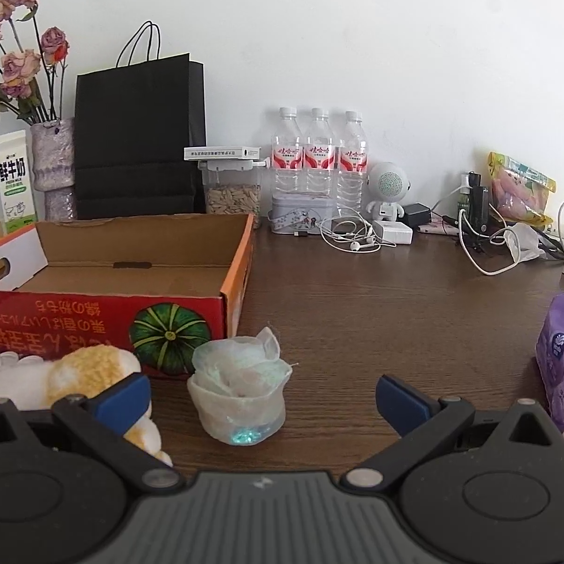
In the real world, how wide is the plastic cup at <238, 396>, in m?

Approximately 0.05 m.

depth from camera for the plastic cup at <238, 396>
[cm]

Around 18 cm.

